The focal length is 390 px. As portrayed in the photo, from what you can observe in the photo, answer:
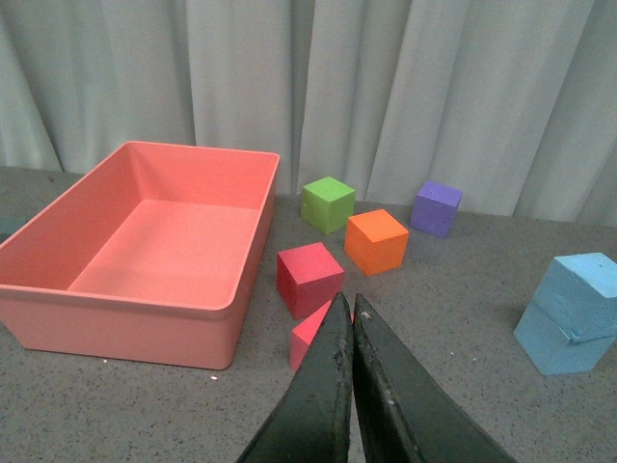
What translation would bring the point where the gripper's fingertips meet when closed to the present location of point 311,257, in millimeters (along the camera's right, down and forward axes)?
(-6, 5, 358)

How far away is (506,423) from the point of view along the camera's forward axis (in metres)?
0.365

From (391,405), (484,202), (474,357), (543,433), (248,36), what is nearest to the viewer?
(391,405)

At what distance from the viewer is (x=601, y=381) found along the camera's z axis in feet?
1.350

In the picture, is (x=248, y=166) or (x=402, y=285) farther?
(x=248, y=166)

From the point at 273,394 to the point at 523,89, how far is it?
540mm

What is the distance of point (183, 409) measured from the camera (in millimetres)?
358

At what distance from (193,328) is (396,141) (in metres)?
0.434

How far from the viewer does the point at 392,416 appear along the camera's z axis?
2.53 inches

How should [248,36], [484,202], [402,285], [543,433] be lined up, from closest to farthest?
[543,433], [402,285], [248,36], [484,202]

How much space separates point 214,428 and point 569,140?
66.1 centimetres

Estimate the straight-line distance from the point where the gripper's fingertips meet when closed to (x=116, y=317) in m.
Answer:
0.309

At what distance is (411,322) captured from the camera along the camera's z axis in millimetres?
464

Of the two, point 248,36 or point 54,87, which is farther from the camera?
point 54,87

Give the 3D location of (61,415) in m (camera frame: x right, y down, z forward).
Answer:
(-0.225, 0.162, 0.347)

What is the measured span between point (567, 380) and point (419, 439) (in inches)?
17.92

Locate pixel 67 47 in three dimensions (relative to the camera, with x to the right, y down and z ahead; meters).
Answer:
(-0.392, -0.308, 0.620)

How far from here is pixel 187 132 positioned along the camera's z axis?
2.242 feet

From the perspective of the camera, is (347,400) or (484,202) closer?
(347,400)

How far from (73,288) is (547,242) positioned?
703 mm

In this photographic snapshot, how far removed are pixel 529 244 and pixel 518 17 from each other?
0.334m

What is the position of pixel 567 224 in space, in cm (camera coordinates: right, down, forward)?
(46.2, -2.3, 67.8)

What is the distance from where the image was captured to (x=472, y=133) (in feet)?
2.012

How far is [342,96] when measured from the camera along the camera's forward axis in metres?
0.592

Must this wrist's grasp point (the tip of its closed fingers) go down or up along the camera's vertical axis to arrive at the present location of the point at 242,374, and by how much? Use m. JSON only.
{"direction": "down", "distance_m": 0.122}

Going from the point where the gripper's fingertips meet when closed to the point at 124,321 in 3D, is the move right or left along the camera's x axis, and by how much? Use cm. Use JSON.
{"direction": "left", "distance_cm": 17.7}

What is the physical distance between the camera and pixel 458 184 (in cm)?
66.8
